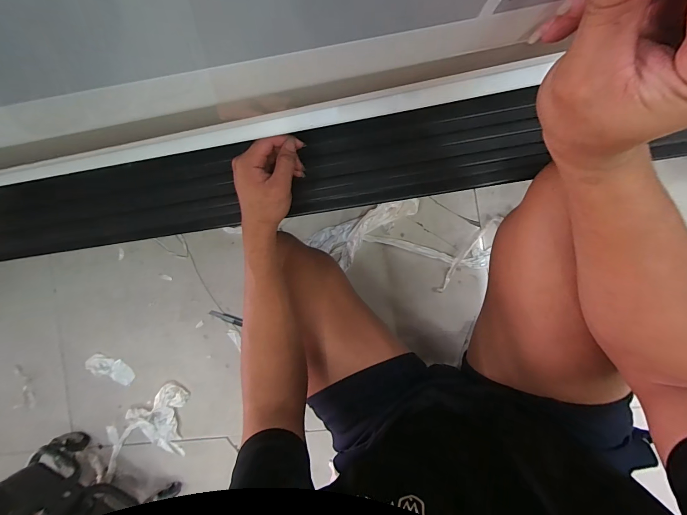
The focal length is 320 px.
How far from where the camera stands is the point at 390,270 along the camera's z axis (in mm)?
818

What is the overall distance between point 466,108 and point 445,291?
1.608 ft

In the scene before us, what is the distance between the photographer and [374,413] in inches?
19.00

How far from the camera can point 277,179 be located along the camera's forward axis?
385mm

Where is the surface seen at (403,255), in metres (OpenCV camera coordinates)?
(0.152, -0.004, 0.812)

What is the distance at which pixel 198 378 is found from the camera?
925mm

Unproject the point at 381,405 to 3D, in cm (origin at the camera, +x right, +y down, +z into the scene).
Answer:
(5.7, 22.3, 48.3)

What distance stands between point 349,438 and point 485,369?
0.233 m

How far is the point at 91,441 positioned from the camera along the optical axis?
37.70 inches

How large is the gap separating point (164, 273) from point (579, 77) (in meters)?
0.996

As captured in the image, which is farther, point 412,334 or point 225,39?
point 412,334

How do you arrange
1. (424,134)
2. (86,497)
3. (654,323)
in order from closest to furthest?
1. (654,323)
2. (424,134)
3. (86,497)

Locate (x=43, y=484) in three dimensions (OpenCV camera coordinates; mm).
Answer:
(-740, 560, 793)

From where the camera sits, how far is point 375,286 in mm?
823

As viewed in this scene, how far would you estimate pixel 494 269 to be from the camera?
1.364 feet

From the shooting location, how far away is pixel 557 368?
0.366 metres

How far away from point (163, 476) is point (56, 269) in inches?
26.40

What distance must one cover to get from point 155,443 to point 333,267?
0.805 metres

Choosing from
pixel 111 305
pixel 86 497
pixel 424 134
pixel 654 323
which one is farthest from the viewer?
pixel 111 305

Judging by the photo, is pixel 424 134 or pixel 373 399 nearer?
pixel 424 134

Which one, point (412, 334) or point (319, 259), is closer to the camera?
point (319, 259)

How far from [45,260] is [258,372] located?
910 mm

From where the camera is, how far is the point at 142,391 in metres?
0.927
